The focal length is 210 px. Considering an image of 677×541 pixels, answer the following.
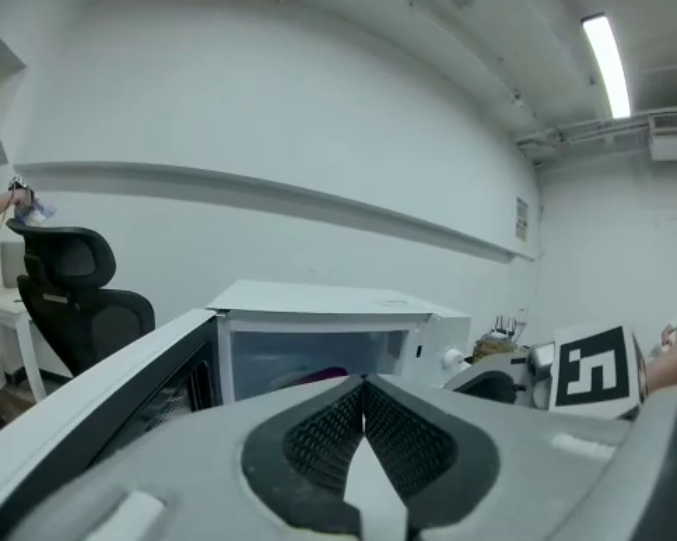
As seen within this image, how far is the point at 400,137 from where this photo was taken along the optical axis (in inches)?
55.81

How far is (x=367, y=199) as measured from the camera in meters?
1.369

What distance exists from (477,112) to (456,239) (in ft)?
5.100

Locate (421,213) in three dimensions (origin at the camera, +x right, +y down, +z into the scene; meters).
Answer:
(0.644, -0.454, 1.540)

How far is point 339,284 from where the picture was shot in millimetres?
1499

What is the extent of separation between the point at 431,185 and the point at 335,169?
831 millimetres

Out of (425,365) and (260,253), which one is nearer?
(425,365)

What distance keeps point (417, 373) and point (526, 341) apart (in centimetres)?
363.9

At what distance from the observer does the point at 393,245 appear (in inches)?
64.02

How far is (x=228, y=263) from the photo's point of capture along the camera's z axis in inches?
48.76

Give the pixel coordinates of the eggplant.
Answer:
[323,375]

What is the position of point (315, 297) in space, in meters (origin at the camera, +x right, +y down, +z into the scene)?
(-0.045, 0.051, 0.403)

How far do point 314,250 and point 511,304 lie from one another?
2.811m

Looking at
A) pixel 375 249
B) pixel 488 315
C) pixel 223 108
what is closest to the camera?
pixel 223 108

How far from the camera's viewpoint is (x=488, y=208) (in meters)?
1.865

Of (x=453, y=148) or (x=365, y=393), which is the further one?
(x=453, y=148)

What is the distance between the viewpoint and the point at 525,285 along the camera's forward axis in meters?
2.415

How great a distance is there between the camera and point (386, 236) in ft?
5.250
